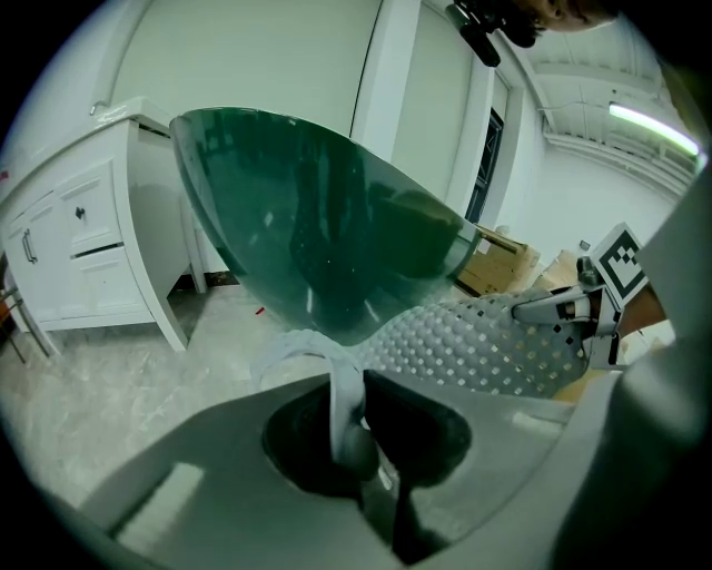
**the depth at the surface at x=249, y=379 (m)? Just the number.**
0.397

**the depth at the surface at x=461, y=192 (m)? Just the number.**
1.206

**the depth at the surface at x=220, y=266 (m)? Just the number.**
0.726

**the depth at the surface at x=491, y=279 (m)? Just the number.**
1.043

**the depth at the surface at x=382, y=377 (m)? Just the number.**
0.093

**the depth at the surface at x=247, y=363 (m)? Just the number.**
0.436

